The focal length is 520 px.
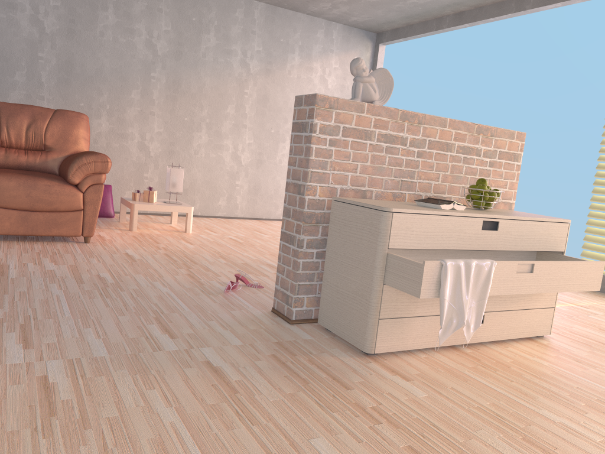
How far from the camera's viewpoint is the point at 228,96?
5.89 meters

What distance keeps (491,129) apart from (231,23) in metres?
3.83

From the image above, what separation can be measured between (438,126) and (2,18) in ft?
13.8

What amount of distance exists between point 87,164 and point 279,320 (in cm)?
203

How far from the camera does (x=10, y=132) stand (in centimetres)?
403

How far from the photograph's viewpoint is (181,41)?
218 inches

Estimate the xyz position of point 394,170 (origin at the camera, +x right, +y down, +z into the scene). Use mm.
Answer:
(458, -279, 2593)

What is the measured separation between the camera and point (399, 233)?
208cm

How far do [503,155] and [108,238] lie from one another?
9.52ft

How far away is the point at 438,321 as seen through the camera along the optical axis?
2265mm

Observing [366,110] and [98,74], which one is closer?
[366,110]

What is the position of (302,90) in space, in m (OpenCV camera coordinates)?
(0.00, -1.65, 6.33)

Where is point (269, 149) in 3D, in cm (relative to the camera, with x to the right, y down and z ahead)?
(-39, -93, 624)

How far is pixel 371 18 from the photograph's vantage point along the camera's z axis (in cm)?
606

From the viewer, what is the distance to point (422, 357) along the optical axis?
219 cm

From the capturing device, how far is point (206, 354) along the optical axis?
6.44 feet

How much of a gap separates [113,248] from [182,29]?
9.49ft

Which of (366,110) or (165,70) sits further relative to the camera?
(165,70)

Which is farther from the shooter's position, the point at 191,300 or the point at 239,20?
the point at 239,20

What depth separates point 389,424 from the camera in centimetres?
158

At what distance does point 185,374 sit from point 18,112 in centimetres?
327

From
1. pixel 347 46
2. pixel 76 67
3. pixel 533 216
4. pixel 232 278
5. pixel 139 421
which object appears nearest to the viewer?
pixel 139 421

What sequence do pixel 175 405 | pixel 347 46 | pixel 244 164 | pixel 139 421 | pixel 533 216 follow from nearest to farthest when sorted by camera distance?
pixel 139 421 → pixel 175 405 → pixel 533 216 → pixel 244 164 → pixel 347 46
